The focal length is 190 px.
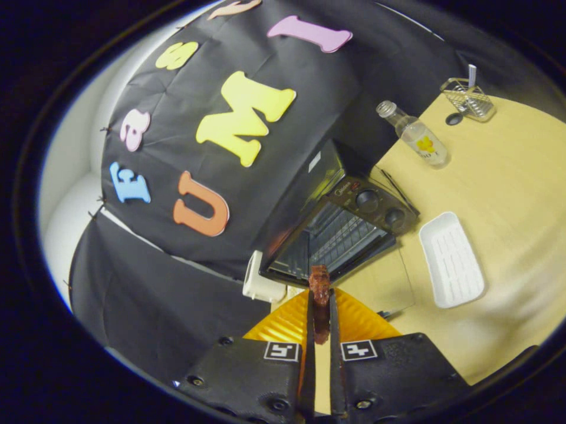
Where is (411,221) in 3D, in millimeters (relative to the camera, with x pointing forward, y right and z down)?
(289, 234, 18)

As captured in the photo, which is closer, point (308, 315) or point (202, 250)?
point (308, 315)

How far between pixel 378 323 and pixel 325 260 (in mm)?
386

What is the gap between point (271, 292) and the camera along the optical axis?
26.00 inches

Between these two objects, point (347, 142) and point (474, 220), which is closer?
point (474, 220)

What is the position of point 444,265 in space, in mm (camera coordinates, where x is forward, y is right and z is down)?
(203, 246, 96)

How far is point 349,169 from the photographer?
273mm

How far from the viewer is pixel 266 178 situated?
72.7cm

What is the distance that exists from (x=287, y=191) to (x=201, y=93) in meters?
0.588

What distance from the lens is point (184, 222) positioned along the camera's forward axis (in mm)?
913

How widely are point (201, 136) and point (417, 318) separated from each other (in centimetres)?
89.3

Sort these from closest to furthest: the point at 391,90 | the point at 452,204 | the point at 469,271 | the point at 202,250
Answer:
the point at 469,271
the point at 452,204
the point at 391,90
the point at 202,250

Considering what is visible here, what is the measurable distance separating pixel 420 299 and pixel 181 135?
37.54 inches

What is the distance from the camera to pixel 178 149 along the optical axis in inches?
27.56

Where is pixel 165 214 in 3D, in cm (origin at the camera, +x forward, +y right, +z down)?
(87.6, -63.4, 0.7)

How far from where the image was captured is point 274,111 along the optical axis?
0.572 meters

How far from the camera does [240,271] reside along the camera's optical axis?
1061 mm

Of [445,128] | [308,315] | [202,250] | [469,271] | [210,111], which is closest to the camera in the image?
[308,315]

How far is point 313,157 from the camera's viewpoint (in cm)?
64.6

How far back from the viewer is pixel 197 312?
2.622 ft

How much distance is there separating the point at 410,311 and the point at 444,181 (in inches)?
11.51

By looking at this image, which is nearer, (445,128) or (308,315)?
(308,315)

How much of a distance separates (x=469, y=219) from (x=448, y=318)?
0.180 meters
